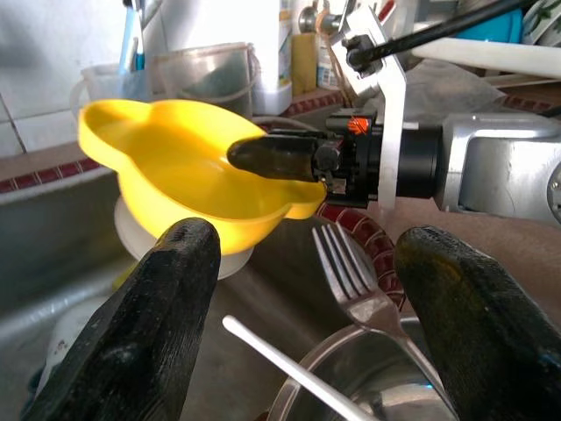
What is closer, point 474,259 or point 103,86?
point 474,259

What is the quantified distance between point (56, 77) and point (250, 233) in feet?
1.102

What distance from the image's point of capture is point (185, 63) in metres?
0.378

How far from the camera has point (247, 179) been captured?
277 mm

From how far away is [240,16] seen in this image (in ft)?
1.454

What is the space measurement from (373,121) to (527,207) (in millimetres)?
94

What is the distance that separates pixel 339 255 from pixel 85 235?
31.9 cm

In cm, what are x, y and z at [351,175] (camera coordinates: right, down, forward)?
(4.1, -2.0, 21.4)

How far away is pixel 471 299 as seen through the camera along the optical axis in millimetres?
68

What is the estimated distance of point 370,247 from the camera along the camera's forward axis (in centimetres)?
26.3

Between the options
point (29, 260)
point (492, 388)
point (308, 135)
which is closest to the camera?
point (492, 388)

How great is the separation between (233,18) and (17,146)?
0.294 meters

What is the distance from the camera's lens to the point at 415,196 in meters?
0.217

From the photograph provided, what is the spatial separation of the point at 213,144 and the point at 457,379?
0.789ft

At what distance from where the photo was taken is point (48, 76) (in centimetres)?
38.3

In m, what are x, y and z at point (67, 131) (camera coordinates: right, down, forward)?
(-0.251, -0.091, 0.413)

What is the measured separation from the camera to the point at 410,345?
5.96 inches

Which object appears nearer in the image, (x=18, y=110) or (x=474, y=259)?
(x=474, y=259)

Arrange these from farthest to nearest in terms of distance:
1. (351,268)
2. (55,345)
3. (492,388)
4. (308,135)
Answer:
(55,345) > (308,135) > (351,268) > (492,388)

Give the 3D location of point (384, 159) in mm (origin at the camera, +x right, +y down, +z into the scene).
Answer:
(58, -28, 200)

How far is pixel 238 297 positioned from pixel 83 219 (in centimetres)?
19.0

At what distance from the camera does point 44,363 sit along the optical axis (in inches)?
13.49

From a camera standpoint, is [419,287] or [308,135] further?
[308,135]
